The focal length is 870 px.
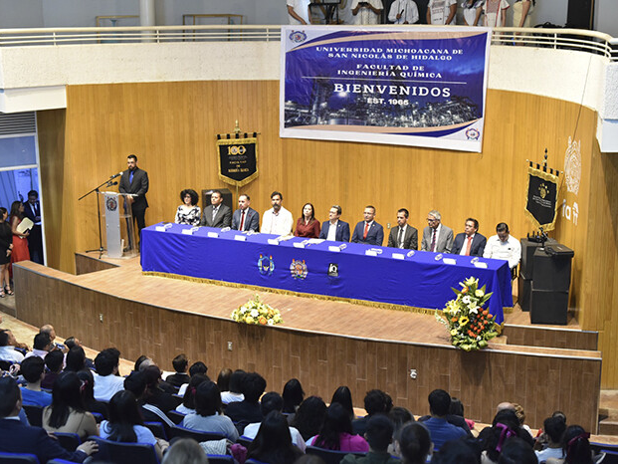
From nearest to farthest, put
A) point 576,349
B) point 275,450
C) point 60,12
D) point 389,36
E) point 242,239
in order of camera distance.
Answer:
point 275,450
point 576,349
point 242,239
point 389,36
point 60,12

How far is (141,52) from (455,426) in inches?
353

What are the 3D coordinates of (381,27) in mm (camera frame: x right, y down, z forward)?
(1069, -3009, 12783)

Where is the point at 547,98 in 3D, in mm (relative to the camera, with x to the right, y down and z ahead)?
(3007, -1685, 10927)

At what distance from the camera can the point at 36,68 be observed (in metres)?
12.3

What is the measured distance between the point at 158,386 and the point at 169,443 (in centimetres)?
142

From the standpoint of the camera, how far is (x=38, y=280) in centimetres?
1153

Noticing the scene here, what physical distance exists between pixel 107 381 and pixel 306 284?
4.06m

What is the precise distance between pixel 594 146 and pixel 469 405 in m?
3.00

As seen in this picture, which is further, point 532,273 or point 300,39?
point 300,39

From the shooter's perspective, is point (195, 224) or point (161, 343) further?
point (195, 224)

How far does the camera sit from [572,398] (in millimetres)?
8344

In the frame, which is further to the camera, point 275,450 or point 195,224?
point 195,224

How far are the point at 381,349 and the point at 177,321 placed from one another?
2.53 m

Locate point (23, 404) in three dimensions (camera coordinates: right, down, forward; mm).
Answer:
(-1924, 1163, 5868)

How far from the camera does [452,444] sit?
13.6 ft

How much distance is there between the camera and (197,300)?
10477 mm

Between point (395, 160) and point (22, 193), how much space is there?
18.8 feet

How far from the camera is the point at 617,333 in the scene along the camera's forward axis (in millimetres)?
9222

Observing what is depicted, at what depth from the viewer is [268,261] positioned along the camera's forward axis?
10.6 meters

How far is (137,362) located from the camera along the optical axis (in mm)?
7216

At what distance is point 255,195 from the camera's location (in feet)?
46.6

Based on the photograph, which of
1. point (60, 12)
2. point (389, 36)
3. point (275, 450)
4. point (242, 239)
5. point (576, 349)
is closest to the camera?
point (275, 450)
